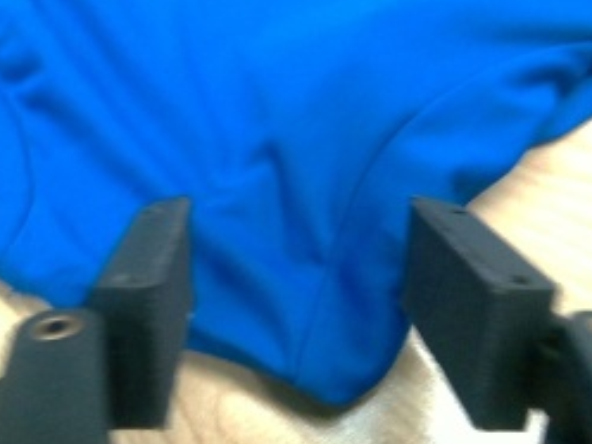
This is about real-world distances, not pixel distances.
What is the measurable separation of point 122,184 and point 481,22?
3.77 inches

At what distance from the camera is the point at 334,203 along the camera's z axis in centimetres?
10.8

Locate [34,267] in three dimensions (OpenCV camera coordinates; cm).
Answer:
(-5.5, 1.0, 10.5)

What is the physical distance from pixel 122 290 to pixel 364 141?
0.065 m

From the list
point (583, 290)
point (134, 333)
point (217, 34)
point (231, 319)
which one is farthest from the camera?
point (217, 34)

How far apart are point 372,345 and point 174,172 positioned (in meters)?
0.061

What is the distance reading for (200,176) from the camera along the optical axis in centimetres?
12.0

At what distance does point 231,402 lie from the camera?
11.1 centimetres

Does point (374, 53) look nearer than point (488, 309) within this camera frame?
No

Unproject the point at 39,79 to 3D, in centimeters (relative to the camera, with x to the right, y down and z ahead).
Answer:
(-7.6, -4.2, 14.6)

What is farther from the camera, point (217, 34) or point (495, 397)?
point (217, 34)

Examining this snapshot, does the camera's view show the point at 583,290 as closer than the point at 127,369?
No

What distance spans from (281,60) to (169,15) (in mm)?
46

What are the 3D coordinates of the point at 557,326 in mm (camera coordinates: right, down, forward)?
(33, 13, 69)

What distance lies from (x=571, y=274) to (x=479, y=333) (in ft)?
0.224

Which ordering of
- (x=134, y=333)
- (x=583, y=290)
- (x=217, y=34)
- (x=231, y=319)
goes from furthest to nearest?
1. (x=217, y=34)
2. (x=583, y=290)
3. (x=231, y=319)
4. (x=134, y=333)

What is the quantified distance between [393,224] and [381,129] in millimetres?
23

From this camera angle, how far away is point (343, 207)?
10.8 cm

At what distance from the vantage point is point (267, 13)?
153mm

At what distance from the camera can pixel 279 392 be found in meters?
0.105

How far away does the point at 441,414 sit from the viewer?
0.111 metres

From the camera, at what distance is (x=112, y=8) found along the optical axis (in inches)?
6.17

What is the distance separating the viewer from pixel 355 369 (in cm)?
9.8
